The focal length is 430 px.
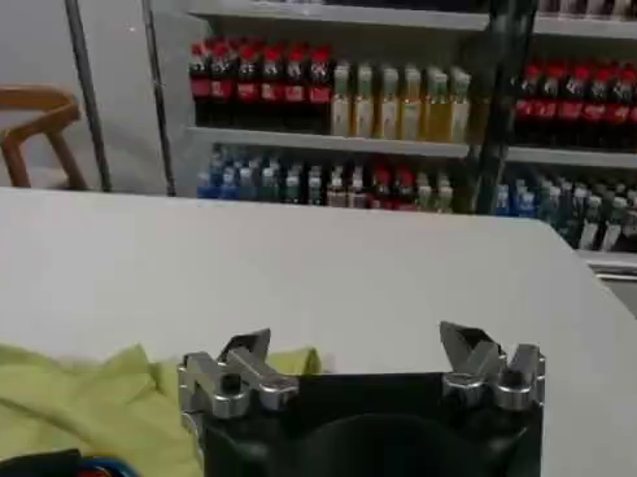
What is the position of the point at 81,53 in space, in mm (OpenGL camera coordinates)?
(-1002, 781, -1889)

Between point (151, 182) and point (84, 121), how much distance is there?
15.06 inches

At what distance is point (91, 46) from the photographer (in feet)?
6.171

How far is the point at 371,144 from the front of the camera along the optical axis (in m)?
1.303

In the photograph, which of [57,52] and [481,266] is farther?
[57,52]

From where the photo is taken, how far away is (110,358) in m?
0.364

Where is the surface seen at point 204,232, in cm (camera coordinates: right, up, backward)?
(-15.0, 0.7, -58.0)

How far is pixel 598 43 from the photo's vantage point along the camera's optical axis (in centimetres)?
139.5

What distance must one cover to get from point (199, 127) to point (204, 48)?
9.49 inches

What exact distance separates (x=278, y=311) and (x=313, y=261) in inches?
4.16

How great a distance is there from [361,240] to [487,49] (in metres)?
0.937

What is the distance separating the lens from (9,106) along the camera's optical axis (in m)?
1.727

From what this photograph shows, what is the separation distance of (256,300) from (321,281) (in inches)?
2.98

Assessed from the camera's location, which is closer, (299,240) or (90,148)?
(299,240)

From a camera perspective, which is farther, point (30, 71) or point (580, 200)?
point (30, 71)

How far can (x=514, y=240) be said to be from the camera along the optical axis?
1.916 ft

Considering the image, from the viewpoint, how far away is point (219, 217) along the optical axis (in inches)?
24.55

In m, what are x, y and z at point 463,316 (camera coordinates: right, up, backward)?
(0.148, -0.080, -0.426)

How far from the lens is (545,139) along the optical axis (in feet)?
4.232

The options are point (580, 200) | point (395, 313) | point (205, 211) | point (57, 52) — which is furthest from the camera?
point (57, 52)

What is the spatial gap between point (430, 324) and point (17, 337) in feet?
1.229

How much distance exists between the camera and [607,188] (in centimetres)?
140.7

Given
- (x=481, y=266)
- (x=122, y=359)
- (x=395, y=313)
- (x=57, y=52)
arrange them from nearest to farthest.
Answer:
1. (x=122, y=359)
2. (x=395, y=313)
3. (x=481, y=266)
4. (x=57, y=52)
